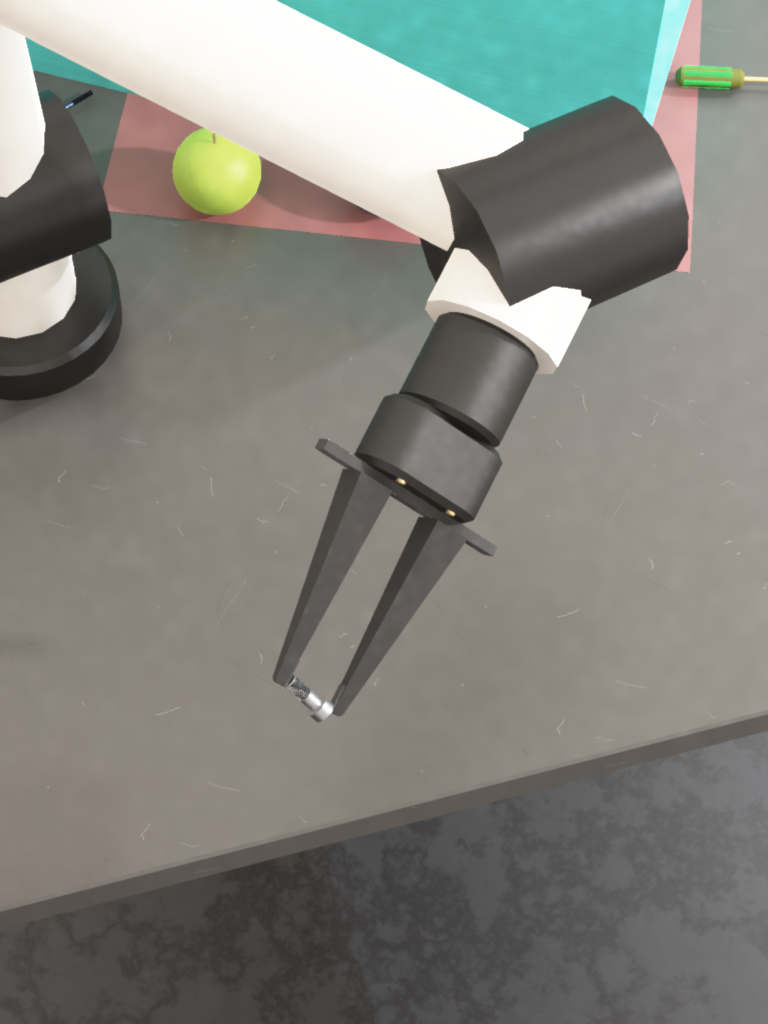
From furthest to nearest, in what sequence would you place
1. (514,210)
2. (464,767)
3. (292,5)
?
(292,5) > (464,767) > (514,210)

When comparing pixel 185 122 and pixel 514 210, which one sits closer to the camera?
pixel 514 210

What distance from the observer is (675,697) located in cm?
115.9

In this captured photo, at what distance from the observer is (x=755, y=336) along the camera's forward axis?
1304 millimetres

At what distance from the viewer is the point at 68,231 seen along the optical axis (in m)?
1.17

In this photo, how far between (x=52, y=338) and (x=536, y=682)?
38.1cm

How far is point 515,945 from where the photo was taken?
70.04 inches

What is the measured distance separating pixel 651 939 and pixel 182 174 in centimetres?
86.8

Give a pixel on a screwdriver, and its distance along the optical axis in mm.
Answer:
(713, 77), 1412 mm

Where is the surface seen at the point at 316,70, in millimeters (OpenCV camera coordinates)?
(-34, -224, 985)

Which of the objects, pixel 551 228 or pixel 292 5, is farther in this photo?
pixel 292 5

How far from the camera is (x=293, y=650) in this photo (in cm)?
96.4

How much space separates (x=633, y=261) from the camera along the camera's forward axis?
0.99m

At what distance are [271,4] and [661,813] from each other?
1.06 meters

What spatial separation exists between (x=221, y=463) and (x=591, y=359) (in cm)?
25.7

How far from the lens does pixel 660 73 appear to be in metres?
1.34

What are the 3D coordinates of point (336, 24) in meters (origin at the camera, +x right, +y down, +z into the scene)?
(-0.032, -0.324, 1.291)

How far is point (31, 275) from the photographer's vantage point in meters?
1.20
